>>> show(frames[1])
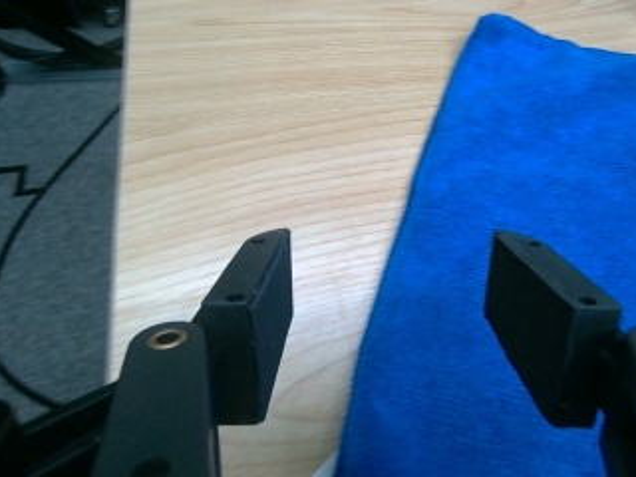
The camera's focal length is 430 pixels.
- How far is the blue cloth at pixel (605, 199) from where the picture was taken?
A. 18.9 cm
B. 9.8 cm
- A
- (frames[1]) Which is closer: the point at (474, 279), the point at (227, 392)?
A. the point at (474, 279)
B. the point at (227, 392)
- B
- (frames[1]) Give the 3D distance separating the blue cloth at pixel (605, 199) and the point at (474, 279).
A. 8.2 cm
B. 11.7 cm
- A
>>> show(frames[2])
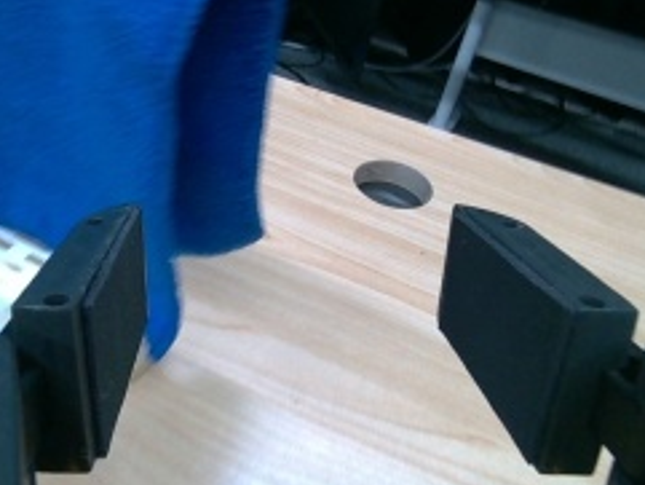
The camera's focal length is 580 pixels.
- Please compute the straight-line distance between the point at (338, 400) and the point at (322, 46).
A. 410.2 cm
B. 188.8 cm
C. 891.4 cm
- B
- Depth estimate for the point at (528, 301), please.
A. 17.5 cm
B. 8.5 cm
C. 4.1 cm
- B
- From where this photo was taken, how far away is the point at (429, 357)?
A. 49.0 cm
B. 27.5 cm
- B
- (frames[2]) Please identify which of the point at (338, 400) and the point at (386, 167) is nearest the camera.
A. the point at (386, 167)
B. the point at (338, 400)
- B
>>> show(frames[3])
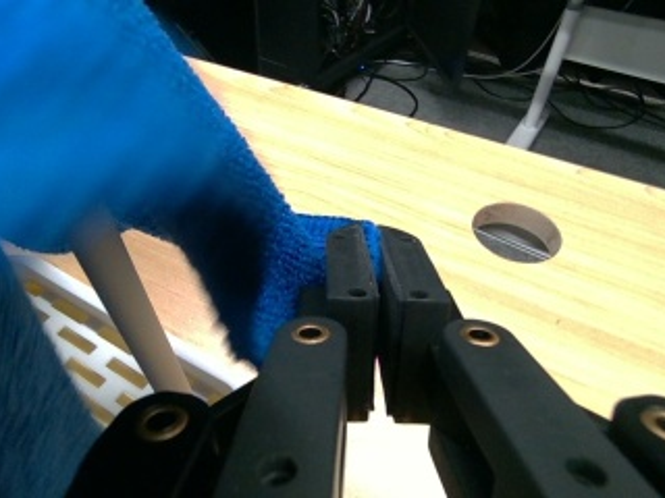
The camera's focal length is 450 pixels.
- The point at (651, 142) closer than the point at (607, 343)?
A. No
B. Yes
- A
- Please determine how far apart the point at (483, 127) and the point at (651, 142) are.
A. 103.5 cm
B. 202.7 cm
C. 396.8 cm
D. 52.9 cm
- D
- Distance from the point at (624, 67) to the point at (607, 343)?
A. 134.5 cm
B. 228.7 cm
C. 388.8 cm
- A
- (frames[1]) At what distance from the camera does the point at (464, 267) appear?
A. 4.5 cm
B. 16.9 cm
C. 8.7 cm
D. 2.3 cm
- B
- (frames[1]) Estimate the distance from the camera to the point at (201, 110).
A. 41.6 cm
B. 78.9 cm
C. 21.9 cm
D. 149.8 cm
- C
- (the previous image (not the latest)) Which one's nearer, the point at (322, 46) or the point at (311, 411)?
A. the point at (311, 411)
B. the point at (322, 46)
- A
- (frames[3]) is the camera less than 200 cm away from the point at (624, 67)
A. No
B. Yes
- B
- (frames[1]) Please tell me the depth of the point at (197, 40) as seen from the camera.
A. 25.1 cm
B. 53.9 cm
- A
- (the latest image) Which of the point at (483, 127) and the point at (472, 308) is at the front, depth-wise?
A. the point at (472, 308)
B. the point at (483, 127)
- A
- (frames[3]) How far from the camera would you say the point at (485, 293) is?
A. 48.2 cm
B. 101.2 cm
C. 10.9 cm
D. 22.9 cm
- D
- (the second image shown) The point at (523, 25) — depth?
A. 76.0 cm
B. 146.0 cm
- B
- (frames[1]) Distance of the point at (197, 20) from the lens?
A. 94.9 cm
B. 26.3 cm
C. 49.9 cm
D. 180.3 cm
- B
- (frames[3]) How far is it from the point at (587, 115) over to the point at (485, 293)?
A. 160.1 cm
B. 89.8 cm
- A
